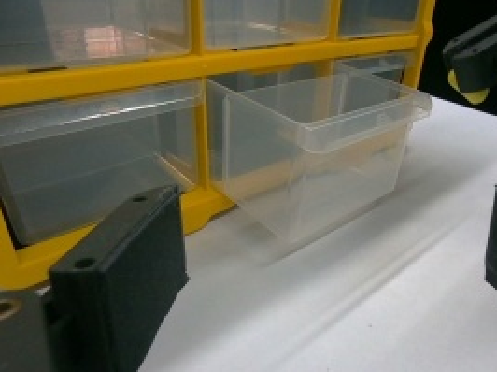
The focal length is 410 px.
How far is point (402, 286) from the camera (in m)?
0.262
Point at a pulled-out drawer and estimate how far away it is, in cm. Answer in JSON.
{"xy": [320, 152], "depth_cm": 21.1}
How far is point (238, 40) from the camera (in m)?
0.270
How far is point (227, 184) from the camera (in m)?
0.281
